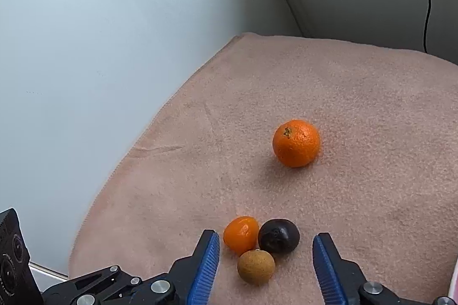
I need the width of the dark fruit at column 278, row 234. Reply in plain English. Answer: Best guess: 27 millimeters.
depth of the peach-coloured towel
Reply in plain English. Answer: It's roughly 167 millimeters from the lens.
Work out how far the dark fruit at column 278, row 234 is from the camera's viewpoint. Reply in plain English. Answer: I'd estimate 162 millimeters.
